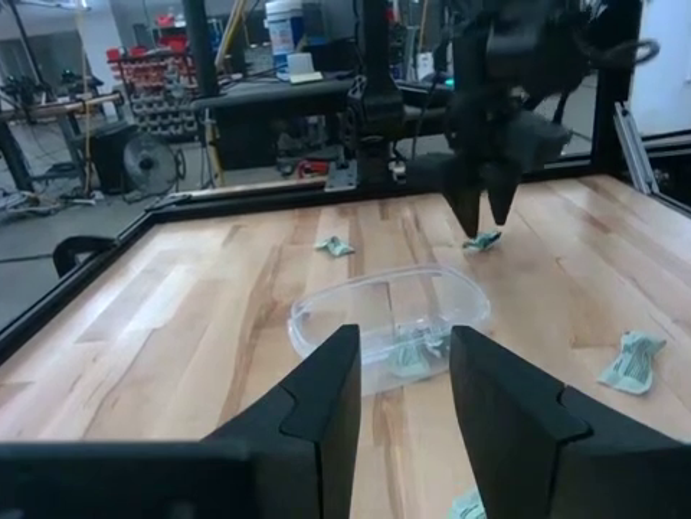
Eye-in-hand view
Operator: Is the point at (42, 426) farther from the camera than the point at (590, 257)?
Robot: No
Operator: Which sits further from the lens, the point at (616, 82) or the point at (592, 366)?
Robot: The point at (616, 82)
Operator: How far away does the point at (53, 218) sit from the point where this was shot?
Robot: 130.9 inches
Operator: Does the point at (347, 291) sit beyond the 10 inches mark from the camera?
Robot: Yes
Operator: does the point at (6, 411) exceed 9 inches in distance from the camera
Robot: Yes
